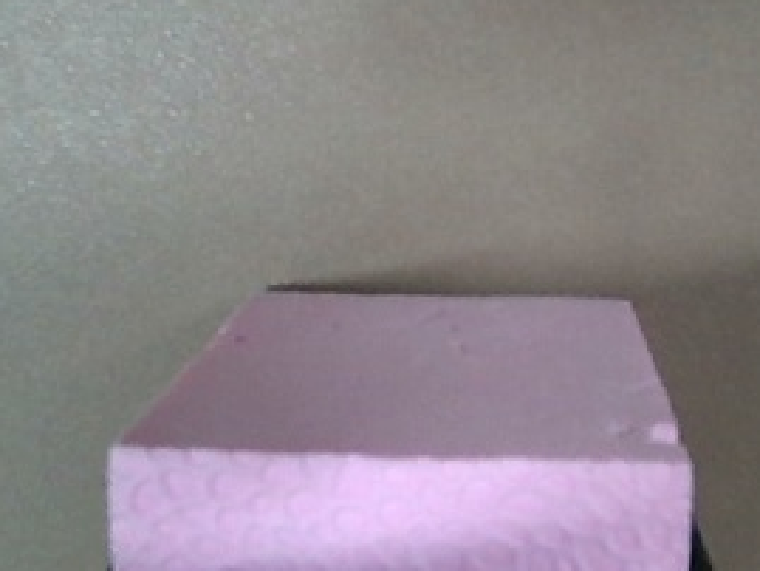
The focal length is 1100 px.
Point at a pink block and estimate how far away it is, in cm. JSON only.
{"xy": [402, 515], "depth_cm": 11.2}
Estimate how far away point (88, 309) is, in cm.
17.8
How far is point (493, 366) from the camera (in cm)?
14.0
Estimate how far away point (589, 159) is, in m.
0.170
